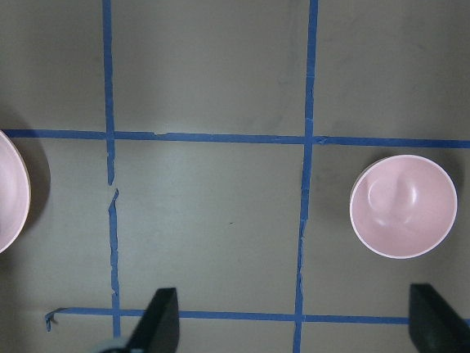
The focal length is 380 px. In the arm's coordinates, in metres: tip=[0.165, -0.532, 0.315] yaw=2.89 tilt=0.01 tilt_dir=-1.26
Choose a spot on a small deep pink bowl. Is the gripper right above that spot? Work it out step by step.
Small deep pink bowl: pixel (404, 197)
Where the gripper would land: (275, 179)
Error right in the picture ≈ 0.159 m
Error up in the picture ≈ -0.027 m
Picture right, in the arm's axes = (cos(yaw), sin(yaw)) = (cos(2.89), sin(2.89)) = (-0.969, 0.249)
Picture up, in the arm's axes = (-sin(yaw), cos(yaw)) = (-0.249, -0.969)
Move = error right * picture right + error up * picture up = 0.159 * (-0.969, 0.249) + (-0.027) * (-0.249, -0.969) = (-0.147, 0.066) m
Target = tip + move = (0.165, -0.532) + (-0.147, 0.066) = (0.018, -0.466) m
Distance to move = sqrt((-0.147)^2 + 0.066^2) = 0.161 m
Lined up (within 0.02 m)? 0.161 >= 0.02, so no
